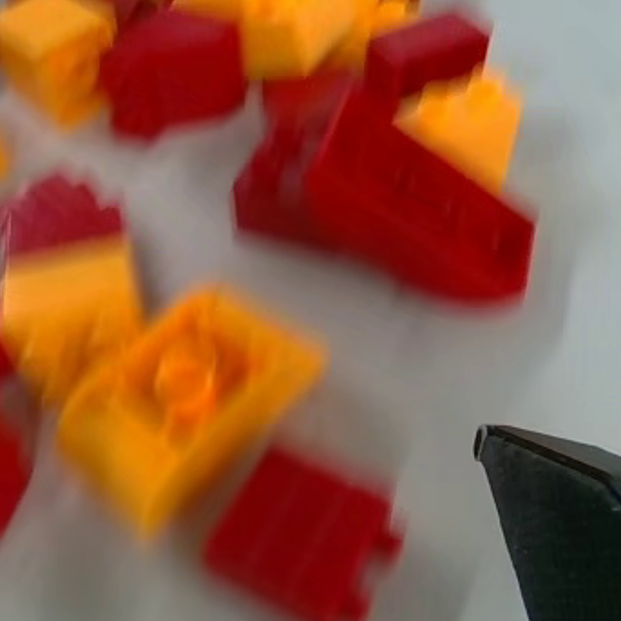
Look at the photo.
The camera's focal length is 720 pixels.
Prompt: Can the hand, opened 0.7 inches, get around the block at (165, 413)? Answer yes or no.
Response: no

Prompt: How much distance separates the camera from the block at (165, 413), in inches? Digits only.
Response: 5.7

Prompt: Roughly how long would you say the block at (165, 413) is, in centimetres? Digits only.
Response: 5.1

